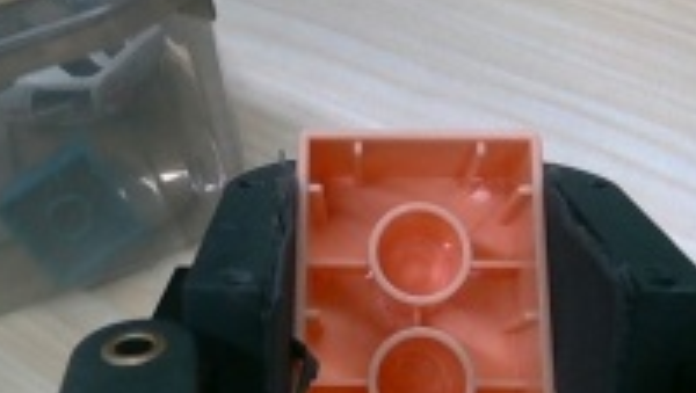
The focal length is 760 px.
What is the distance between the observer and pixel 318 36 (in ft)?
0.941

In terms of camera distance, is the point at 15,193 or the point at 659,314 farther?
the point at 15,193

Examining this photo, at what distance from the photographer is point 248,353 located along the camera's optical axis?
0.245 feet

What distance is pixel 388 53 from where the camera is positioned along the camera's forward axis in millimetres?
281

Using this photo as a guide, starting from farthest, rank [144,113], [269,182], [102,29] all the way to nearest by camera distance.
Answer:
[144,113] > [102,29] > [269,182]

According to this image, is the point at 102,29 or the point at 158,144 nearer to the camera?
the point at 102,29

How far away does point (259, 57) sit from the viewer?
0.284 metres

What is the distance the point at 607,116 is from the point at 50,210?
181 mm

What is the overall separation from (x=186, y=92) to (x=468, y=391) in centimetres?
11.5

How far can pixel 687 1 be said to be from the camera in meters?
0.282

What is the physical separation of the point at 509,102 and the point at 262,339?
20.8 centimetres

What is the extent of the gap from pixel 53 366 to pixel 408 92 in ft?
0.488

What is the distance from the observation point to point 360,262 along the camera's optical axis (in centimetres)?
9.6

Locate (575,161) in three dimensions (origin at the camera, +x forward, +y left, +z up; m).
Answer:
(0.253, -0.076, 0.012)

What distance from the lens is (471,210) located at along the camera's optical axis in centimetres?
10.3

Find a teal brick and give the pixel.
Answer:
[71, 213]

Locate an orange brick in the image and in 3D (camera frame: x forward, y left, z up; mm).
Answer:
(422, 321), at (94, -9, -15)

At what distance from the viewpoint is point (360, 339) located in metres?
0.095

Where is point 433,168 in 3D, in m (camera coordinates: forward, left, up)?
(0.104, -0.012, 0.004)
